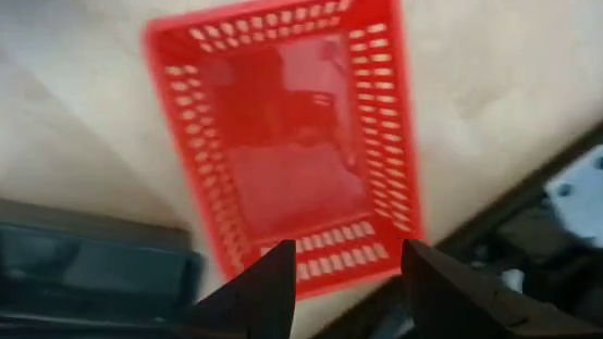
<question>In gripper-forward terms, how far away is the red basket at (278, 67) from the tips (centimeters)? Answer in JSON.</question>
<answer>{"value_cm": 12.6}</answer>
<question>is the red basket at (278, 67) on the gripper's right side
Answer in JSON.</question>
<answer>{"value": false}</answer>
